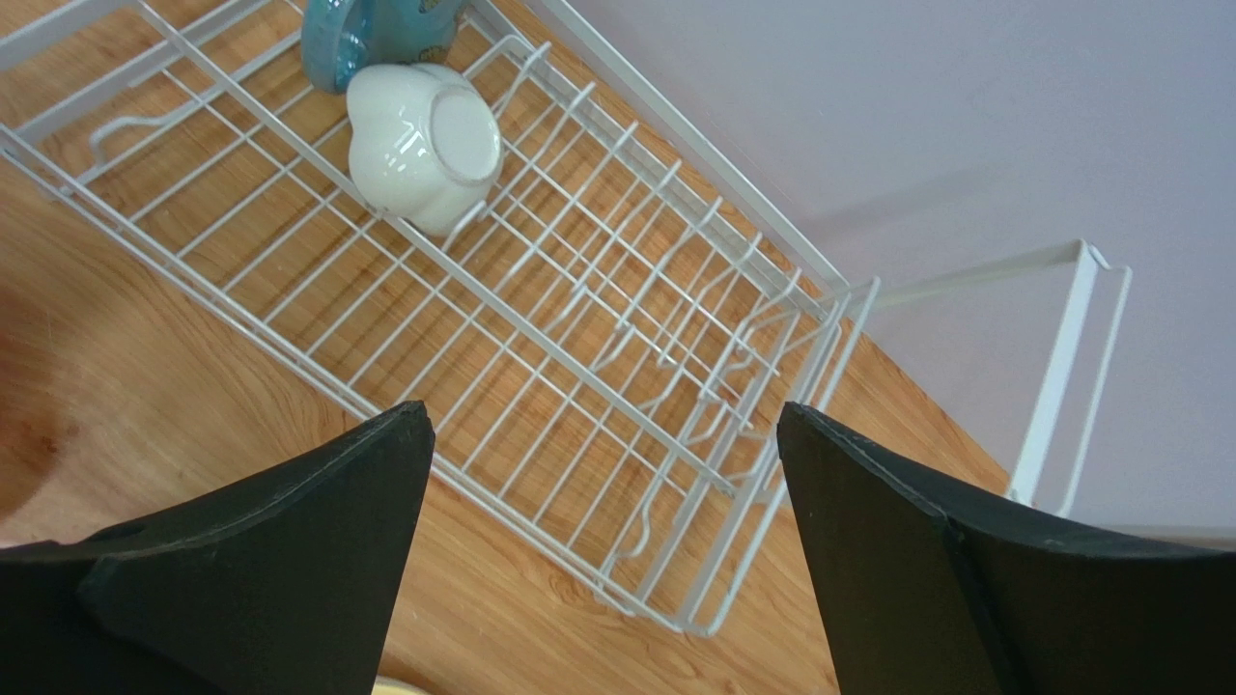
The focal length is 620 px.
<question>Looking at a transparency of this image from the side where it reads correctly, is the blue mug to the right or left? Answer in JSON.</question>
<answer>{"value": "left"}</answer>
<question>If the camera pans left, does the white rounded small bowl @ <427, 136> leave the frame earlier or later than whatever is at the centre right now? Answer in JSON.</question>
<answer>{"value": "later"}</answer>
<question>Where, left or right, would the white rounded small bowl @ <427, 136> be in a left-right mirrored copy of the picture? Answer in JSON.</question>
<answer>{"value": "right"}</answer>
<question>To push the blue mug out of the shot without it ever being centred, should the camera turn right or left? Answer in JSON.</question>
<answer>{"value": "right"}</answer>
